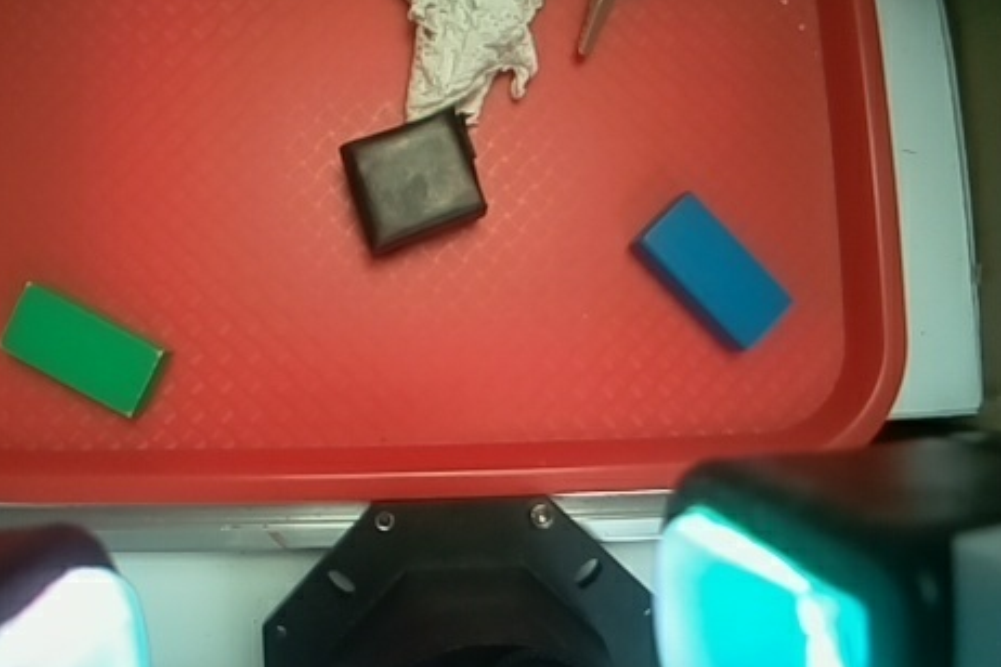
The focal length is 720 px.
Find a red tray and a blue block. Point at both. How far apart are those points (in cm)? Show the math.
Red tray: at (380, 447), depth ≈ 27.5 cm
Blue block: at (713, 269), depth ≈ 27.1 cm
Difference in the image plane ≈ 14.5 cm
Depth difference = 27.5 − 27.1 = 0.4 cm
Distance = √(difference in the image plane² + depth difference²) = √(14.5² + 0.4²) = 14.5 cm
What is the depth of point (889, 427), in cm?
28.1
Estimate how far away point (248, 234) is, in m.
0.277
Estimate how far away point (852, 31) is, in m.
0.274
